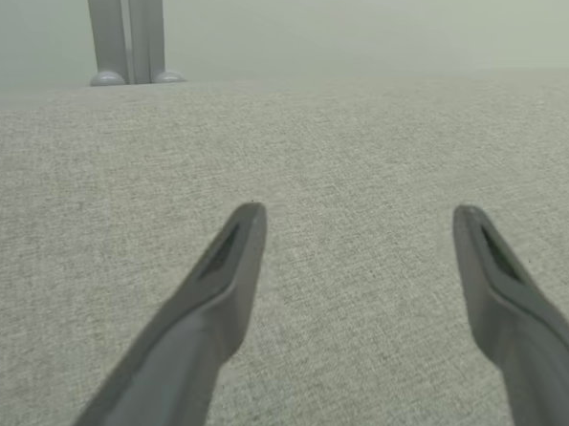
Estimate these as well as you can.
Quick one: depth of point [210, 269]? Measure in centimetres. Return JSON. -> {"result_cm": 9}
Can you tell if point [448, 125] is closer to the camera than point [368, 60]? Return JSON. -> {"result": true}
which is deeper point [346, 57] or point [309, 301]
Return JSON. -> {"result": "point [346, 57]"}
